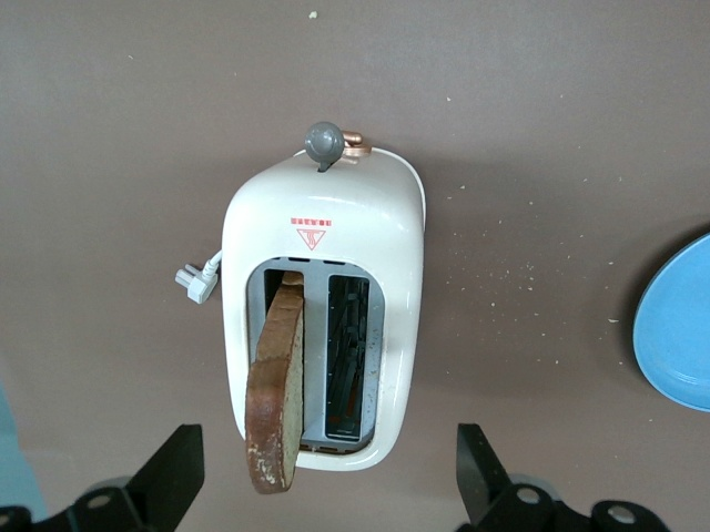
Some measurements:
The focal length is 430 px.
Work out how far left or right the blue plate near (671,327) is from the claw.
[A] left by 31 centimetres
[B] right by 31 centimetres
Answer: B
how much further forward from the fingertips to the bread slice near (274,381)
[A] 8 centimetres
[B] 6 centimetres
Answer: B
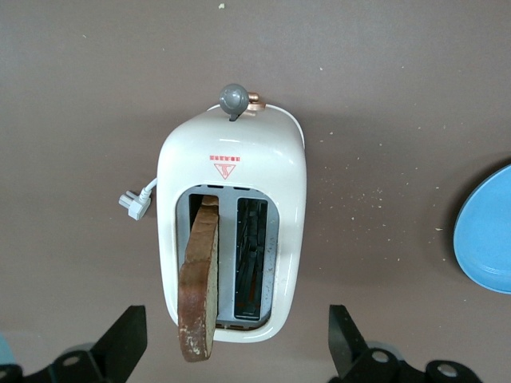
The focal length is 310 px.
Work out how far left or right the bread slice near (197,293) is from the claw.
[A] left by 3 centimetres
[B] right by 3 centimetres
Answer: A
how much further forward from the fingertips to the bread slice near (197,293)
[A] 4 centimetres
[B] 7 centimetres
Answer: A
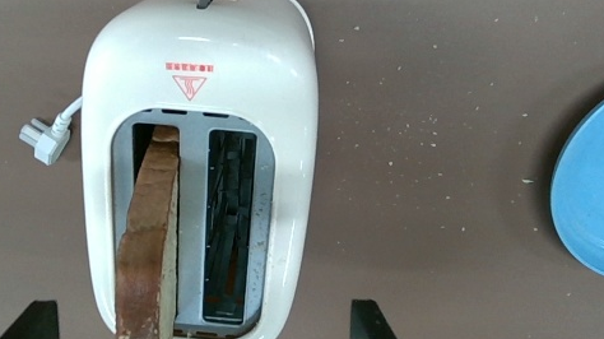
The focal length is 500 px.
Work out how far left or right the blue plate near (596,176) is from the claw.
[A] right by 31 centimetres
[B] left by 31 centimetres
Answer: A
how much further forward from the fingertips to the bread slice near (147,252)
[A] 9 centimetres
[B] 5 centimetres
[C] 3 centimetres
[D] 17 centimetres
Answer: B
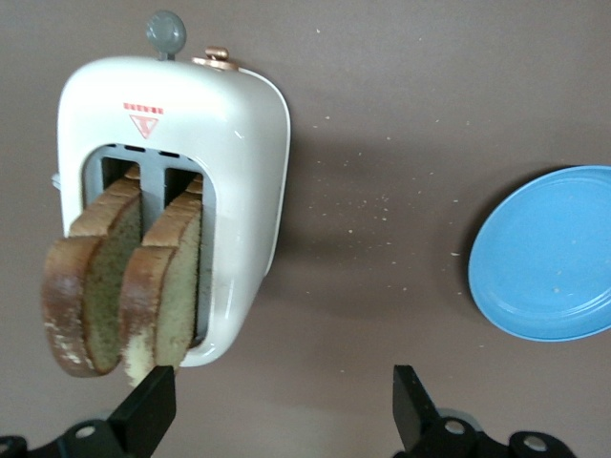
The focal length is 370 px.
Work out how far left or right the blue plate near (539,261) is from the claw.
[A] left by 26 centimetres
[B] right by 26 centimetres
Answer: B
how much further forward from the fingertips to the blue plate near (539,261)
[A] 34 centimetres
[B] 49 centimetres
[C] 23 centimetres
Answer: C
